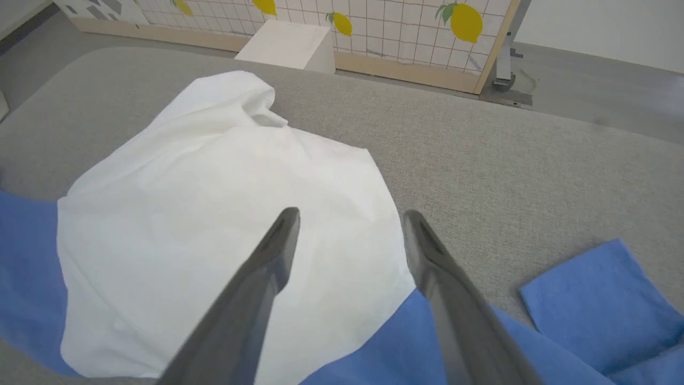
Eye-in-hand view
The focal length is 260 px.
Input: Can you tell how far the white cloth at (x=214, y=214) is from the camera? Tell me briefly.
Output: Somewhere near 21.3 cm.
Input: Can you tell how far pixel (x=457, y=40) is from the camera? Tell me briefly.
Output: Somewhere near 69.8 cm.
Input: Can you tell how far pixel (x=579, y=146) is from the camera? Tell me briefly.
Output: Somewhere near 26.7 cm.
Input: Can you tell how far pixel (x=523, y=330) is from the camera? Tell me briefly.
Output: Somewhere near 16.3 cm.
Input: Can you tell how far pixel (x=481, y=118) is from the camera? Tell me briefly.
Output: Somewhere near 29.4 cm.
